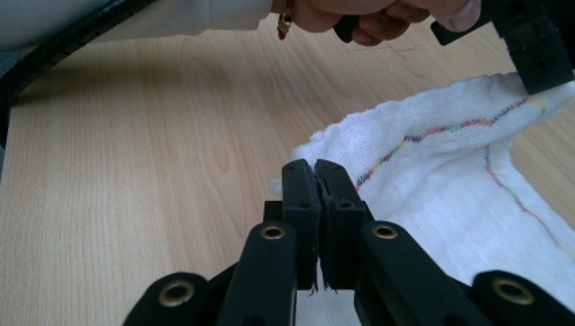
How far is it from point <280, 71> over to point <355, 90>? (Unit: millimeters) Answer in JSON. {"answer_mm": 74}
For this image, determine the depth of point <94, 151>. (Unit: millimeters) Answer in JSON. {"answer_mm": 194}
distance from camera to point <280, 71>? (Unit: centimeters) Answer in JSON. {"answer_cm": 28}
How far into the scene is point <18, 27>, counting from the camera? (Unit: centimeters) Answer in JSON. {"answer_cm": 17}
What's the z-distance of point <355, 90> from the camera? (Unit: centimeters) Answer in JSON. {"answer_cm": 28}
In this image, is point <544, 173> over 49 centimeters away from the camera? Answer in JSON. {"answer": false}
